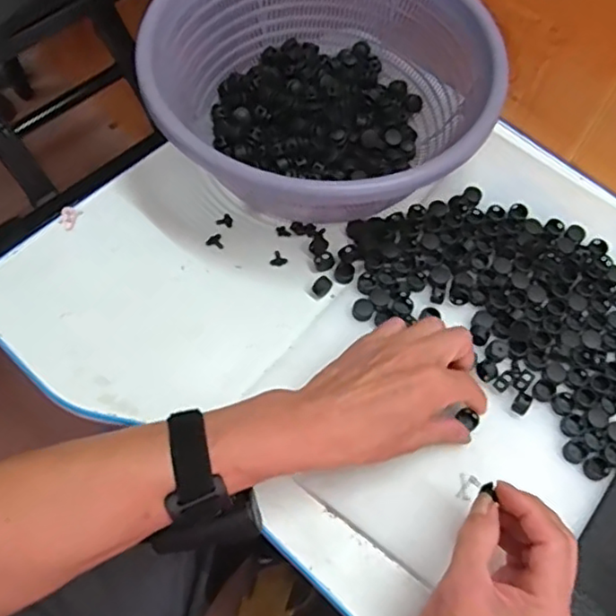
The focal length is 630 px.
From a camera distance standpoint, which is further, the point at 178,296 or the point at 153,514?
the point at 178,296

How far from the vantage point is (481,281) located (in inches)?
20.78

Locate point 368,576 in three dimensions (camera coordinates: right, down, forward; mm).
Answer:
(42, 187, 434)

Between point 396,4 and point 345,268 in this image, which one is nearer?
point 345,268

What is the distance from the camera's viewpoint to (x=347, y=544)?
1.456 ft

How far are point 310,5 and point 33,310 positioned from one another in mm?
396

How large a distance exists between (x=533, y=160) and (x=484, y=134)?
0.135 meters

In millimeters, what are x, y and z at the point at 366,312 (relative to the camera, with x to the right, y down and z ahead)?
(48, 4, 517)

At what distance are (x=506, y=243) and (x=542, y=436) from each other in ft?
0.555

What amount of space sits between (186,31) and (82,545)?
0.443 m

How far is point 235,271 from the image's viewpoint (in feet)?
1.809

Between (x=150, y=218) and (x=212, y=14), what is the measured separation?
19.8 cm

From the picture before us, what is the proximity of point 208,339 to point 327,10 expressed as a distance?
1.199 ft

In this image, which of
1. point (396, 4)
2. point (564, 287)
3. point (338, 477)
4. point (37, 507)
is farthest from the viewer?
point (396, 4)

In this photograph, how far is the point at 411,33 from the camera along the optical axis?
0.615 m

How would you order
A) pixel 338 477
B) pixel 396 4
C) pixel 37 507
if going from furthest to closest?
pixel 396 4
pixel 338 477
pixel 37 507

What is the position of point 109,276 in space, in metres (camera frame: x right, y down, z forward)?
(-0.169, -0.026, 0.544)

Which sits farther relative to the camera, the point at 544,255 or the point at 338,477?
the point at 544,255

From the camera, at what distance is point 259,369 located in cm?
50.4

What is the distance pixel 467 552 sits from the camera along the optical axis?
0.367m

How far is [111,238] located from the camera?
561 millimetres

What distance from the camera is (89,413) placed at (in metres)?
0.489

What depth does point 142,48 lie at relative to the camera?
19.71 inches
